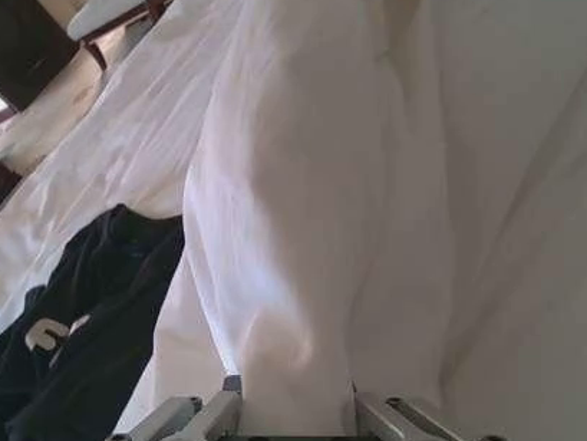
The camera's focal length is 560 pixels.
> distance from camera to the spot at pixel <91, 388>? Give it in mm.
473 millimeters
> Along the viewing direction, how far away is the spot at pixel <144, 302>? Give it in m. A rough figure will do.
0.54 meters
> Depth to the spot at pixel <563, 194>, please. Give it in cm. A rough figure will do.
29 centimeters
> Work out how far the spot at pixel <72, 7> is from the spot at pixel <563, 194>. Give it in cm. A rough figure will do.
571 centimeters
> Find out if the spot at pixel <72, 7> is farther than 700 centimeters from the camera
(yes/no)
no
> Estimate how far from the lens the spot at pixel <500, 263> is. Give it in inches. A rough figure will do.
12 inches
